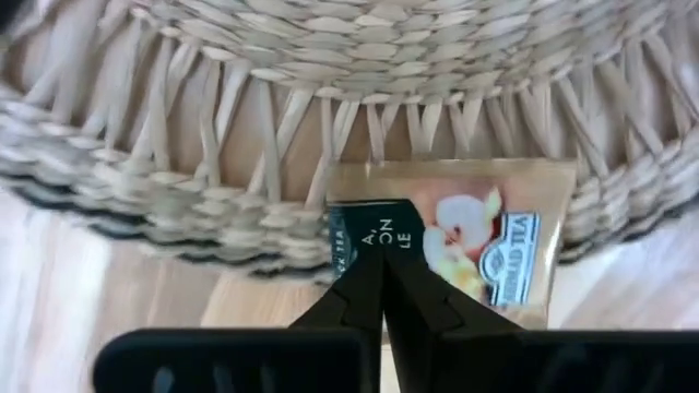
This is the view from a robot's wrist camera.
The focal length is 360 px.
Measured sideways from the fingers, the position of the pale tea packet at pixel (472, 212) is 0.027 meters to the right.
